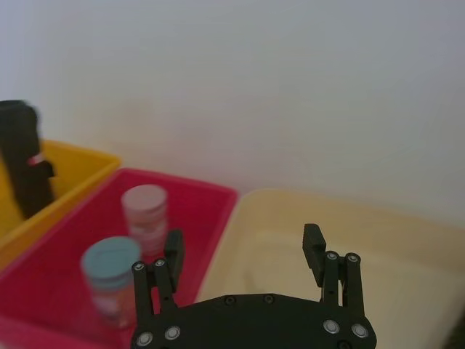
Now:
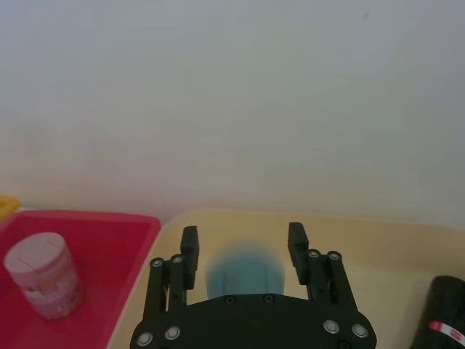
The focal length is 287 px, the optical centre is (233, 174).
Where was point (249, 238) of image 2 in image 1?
[309, 221]
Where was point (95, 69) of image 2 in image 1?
[206, 60]
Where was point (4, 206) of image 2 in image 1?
[110, 162]
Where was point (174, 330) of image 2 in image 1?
on the gripper
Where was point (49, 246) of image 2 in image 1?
[155, 195]
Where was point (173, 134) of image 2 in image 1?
[258, 122]
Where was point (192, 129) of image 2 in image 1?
[276, 119]
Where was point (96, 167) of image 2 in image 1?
[182, 143]
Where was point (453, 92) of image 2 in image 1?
out of view
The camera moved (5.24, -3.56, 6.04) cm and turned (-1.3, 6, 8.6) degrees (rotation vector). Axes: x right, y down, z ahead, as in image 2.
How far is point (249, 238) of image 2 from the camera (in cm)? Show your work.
Same point in image 1: (309, 221)
Lens distortion: small
Without the rotation = (309, 221) rotated by (1.3, -6, -8.6) degrees = (283, 204)
Disparity in x = 283 - 249 = 34 px
Pixels from centre = 283 - 233 = 50 px
Depth = (focal length × move right - pixels from centre × move ahead) / disparity = (287 × 5.24 - 50 × 6.04) / 34 = (1503.88 - 302) / 34 = 1201.88 / 34 = 35.3 cm
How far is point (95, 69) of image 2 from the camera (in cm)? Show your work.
Same point in image 1: (206, 60)
Lens distortion: small
Without the rotation = (206, 60) rotated by (1.3, -6, -8.6) degrees = (157, 58)
Disparity in x = 157 - 95 = 62 px
Pixels from centre = 157 - 233 = -76 px
Depth = (focal length × move right - pixels from centre × move ahead) / disparity = (287 × 5.24 - (-76) × 6.04) / 62 = (1503.88 - (-459.04)) / 62 = 1962.92 / 62 = 31.7 cm
